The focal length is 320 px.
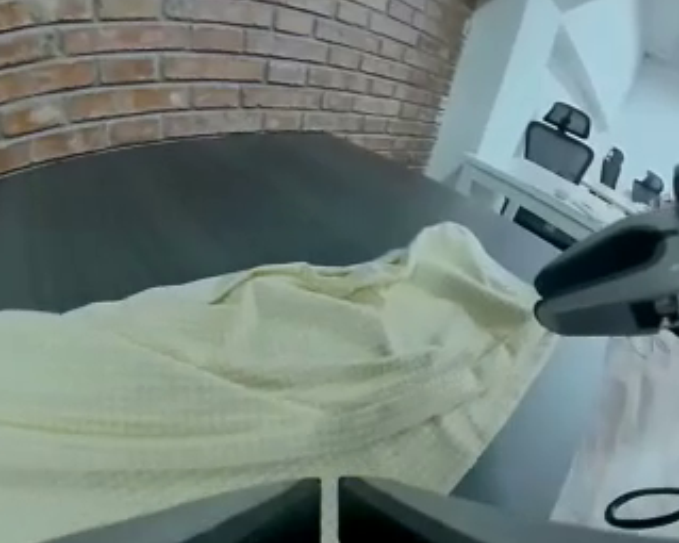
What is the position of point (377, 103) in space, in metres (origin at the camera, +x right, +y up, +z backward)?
(0.122, 0.540, -0.994)

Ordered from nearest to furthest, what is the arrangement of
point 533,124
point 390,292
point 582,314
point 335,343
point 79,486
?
point 79,486 < point 582,314 < point 335,343 < point 390,292 < point 533,124

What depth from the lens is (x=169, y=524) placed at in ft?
0.19

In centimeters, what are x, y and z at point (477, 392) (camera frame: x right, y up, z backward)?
(11.0, -9.3, -23.0)

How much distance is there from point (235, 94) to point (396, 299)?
2.072ft

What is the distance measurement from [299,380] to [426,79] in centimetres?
122.2

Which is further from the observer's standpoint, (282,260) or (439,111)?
(439,111)

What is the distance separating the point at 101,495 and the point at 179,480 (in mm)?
43

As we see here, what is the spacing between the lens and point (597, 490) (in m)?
0.88

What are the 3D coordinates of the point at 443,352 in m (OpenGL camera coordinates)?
(0.089, -0.067, -0.258)

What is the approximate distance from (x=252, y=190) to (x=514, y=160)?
1396 millimetres

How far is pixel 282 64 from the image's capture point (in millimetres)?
712

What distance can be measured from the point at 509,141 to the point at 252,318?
155.4 cm

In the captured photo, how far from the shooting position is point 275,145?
2.285 ft

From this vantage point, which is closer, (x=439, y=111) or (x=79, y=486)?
(x=79, y=486)

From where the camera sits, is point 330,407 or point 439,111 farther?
point 439,111

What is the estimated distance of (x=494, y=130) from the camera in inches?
48.26

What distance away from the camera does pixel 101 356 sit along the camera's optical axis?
176 mm

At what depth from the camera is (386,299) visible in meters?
0.30

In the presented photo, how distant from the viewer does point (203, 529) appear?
0.06 meters

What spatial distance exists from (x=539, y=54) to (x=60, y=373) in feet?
5.67

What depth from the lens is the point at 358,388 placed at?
0.21m

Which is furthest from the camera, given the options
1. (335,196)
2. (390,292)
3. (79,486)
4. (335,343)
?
(335,196)
